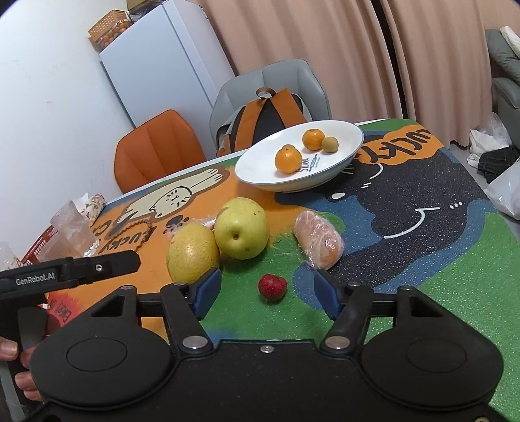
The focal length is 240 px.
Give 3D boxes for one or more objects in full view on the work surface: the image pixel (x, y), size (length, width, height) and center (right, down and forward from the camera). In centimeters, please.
1. red berry: [272, 287]; [2.3, 1.7, 2.3]; [1.2, 6.9, 20.5] cm
2. plastic-wrapped sausage: [323, 246]; [6.5, 3.5, 2.4]; [5.6, 2.9, 23.1] cm

